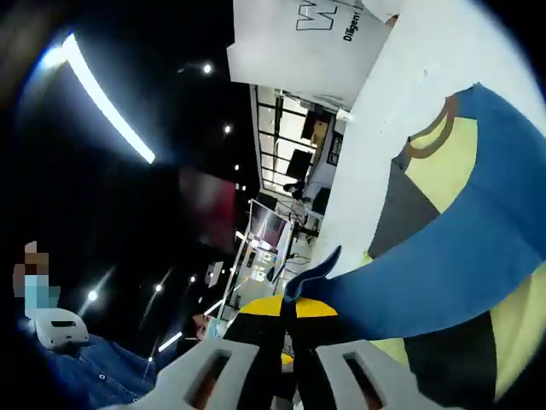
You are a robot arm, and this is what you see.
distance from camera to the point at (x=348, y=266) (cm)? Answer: 37.1
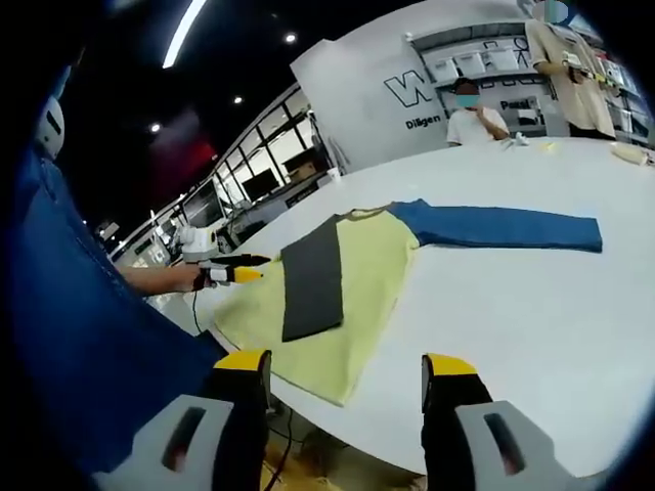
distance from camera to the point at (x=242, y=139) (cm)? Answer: 435.1
